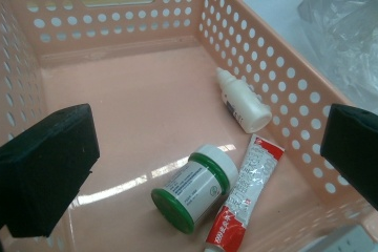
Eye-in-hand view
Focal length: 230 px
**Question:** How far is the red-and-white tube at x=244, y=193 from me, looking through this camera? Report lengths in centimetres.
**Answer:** Approximately 17.8 cm.

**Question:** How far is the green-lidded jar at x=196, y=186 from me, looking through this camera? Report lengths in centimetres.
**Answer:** Approximately 15.5 cm.

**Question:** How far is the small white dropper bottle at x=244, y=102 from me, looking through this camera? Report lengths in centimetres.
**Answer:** Approximately 22.1 cm.

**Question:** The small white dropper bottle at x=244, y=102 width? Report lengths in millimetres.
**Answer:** Approximately 28 mm.

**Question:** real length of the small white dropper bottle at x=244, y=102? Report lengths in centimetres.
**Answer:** Approximately 8.4 cm.

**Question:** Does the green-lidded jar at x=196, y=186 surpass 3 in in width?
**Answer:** Nope.

